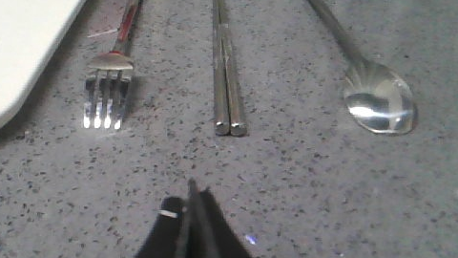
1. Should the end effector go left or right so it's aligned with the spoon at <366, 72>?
Right.
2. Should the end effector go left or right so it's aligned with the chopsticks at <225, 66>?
Right.
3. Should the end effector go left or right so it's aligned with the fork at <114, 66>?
Left.
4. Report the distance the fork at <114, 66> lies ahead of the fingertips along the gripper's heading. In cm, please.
Approximately 13.5cm.
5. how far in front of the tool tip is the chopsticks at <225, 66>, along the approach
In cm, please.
Approximately 16.2cm.
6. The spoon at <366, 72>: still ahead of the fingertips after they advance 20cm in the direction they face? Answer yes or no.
No.
